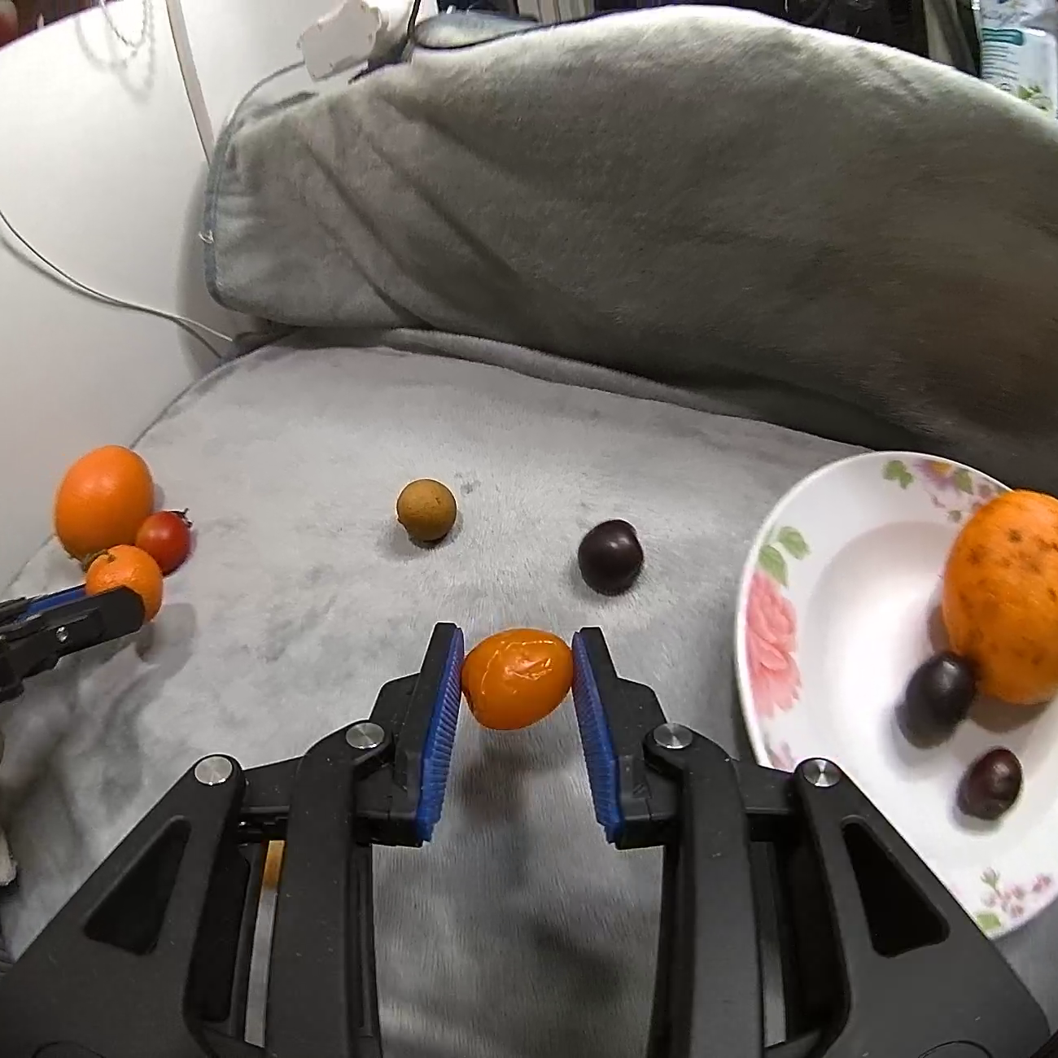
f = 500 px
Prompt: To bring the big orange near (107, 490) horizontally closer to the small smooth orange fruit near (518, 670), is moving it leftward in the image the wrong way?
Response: yes

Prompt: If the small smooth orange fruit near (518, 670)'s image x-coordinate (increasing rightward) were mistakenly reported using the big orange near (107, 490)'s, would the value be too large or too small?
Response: too small

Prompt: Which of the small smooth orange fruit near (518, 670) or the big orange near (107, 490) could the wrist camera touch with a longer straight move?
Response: the big orange

